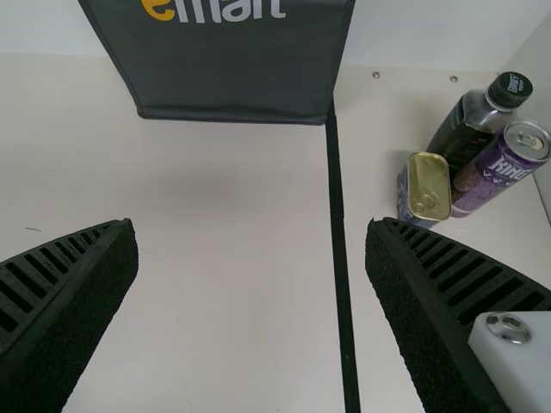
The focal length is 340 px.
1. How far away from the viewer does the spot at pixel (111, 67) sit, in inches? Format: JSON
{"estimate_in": 22.4}
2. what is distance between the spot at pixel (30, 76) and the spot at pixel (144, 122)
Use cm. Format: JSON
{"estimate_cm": 22.0}
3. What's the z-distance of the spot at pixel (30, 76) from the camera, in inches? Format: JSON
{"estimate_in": 21.8}
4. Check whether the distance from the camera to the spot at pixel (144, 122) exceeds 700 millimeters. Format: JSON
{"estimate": false}
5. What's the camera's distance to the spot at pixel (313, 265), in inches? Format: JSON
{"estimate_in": 17.4}
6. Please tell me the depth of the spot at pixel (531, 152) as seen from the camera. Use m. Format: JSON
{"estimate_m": 0.349}
